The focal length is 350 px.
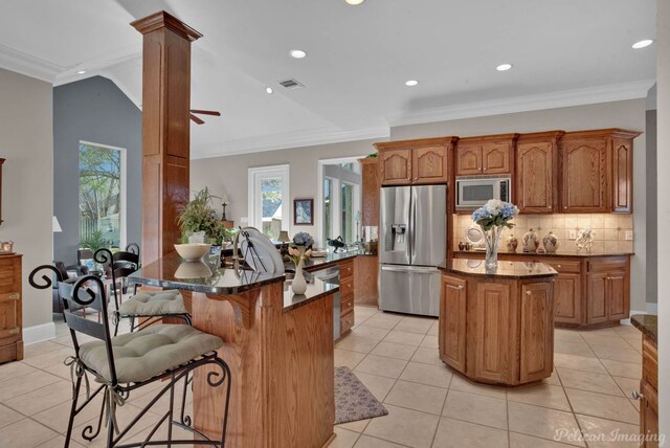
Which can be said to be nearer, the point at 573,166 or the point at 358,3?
the point at 358,3

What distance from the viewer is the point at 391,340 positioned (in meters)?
3.90

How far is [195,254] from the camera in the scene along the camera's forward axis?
2.13 meters

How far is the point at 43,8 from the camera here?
125 inches

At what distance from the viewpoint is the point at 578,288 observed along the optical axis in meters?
4.23

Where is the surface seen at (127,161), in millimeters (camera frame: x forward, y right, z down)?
(7035, -4128, -1237)

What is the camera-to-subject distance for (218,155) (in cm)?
804

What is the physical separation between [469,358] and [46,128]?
4875mm

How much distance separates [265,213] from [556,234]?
17.3 ft

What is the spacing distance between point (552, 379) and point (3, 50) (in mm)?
5871

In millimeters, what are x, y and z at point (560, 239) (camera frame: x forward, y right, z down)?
(4777, 3043, 205)

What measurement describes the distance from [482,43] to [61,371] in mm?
4821

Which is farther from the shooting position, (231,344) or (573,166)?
(573,166)

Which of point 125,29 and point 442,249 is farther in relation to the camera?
point 442,249

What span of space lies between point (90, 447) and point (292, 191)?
214 inches

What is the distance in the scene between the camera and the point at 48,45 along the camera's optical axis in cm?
356

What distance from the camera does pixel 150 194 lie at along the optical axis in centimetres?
292

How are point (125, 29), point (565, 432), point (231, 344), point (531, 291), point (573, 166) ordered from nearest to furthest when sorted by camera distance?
point (231, 344), point (565, 432), point (531, 291), point (125, 29), point (573, 166)

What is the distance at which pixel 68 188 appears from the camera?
609 centimetres

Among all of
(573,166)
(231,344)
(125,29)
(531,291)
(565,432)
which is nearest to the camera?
(231,344)

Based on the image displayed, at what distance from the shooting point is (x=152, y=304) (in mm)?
2061

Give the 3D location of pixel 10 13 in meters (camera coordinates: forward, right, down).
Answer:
(3.13, -2.86, -1.86)

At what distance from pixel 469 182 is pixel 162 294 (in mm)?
4032
